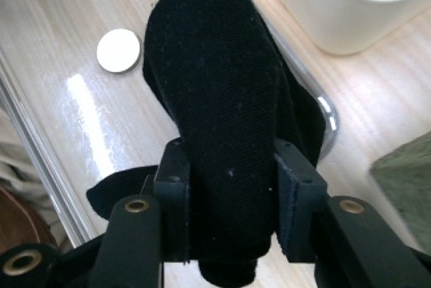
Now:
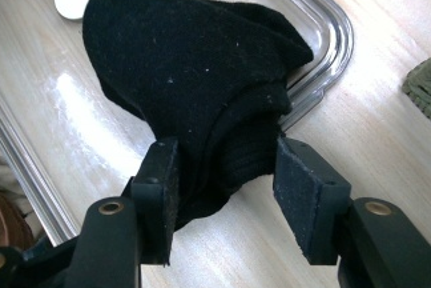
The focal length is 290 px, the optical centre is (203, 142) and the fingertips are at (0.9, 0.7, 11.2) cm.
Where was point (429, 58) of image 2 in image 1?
[392, 151]
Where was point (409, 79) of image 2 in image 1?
[376, 165]
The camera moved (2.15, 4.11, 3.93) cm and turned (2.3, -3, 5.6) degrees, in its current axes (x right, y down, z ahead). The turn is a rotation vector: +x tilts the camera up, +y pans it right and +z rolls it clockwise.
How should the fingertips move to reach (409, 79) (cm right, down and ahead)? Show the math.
Match in image 1: (376, 165)
Lens distortion: small
With the camera's turn undone = (376, 165) rotated by (-2.3, 3, -5.6) degrees = (400, 159)
Shift in y = 159 − 79 = 80 px
Pixels from centre = 159 − 142 = 17 px
Depth = (focal length × move down − pixels from centre × move ahead) / shift = (290 × 4.11 − 17 × 3.93) / 80 = (1191.9 − 66.81) / 80 = 1125.09 / 80 = 14.1 cm
Right of the camera ≈ 10.2 cm
Down from the camera ≈ -3.1 cm
From the fingertips = (right, down, depth) − fingertips = (10.2, -3.1, 14.1) − (0.9, 0.7, 11.2) = (9.3, -3.8, 2.9) cm
Is that point where the fingertips would close? no
